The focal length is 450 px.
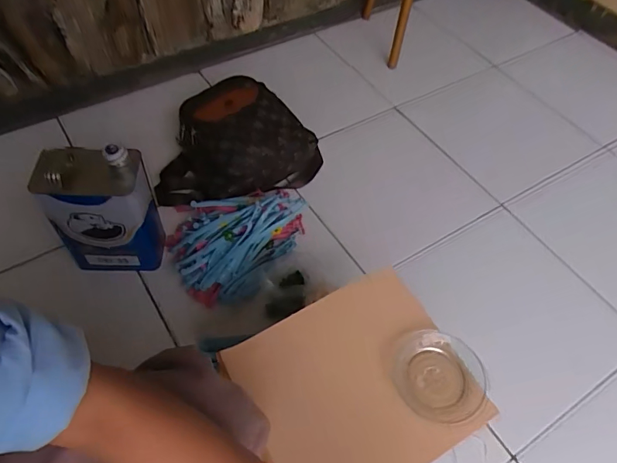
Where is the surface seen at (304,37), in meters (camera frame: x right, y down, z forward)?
(-0.015, -0.556, 1.317)

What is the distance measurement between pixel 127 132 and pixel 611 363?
1151mm

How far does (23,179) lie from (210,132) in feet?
1.821

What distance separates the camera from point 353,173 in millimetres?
1240

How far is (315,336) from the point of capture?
1.894 feet

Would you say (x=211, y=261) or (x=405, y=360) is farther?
(x=211, y=261)

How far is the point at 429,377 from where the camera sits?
0.579 meters

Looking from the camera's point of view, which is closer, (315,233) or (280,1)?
(315,233)

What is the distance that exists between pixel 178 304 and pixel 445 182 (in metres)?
0.776

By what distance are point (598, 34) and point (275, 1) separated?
0.971 meters

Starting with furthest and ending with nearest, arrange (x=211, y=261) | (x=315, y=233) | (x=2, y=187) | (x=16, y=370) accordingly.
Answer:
(x=2, y=187), (x=315, y=233), (x=211, y=261), (x=16, y=370)

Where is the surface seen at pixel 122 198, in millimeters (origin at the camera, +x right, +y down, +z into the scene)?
(-298, -52, 706)

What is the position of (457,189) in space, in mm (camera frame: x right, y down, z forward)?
(400, -111, 1240)

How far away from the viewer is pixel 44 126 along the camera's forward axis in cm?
106.0

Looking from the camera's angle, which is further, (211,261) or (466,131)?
(466,131)

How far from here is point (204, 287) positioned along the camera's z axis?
2.780 ft

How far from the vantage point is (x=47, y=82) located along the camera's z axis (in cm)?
100.2

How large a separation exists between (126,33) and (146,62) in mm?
83

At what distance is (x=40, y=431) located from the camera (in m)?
0.250

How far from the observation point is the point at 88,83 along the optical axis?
1054 mm

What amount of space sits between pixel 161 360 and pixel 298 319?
218 mm

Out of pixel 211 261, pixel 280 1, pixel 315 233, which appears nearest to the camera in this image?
pixel 211 261

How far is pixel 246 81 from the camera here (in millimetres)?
1012
